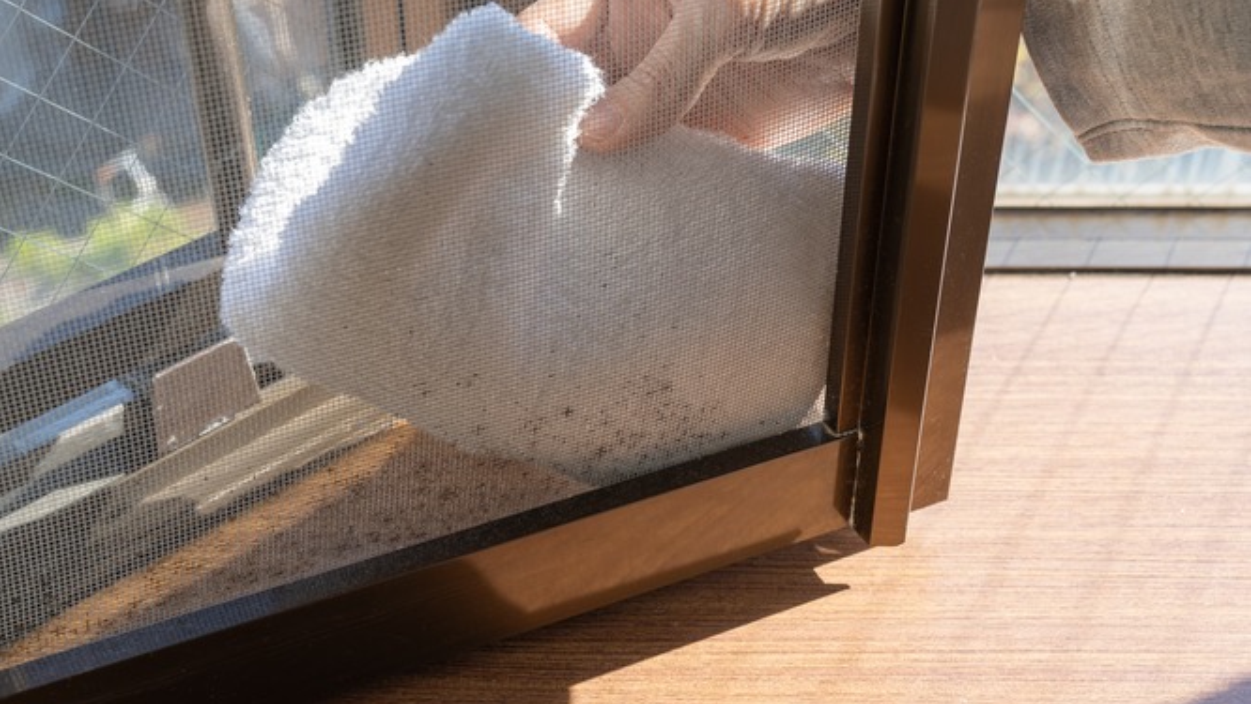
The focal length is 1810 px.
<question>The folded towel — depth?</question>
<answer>27.5 inches</answer>
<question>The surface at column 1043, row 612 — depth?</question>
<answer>30.8 inches</answer>
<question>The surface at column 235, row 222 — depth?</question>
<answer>25.8 inches</answer>
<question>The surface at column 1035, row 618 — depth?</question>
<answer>30.6 inches</answer>
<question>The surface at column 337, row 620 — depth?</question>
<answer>27.9 inches</answer>
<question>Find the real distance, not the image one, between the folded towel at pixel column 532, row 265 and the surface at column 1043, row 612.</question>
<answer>11.0 inches</answer>
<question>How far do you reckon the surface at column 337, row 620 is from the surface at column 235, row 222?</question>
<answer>6.5 inches</answer>
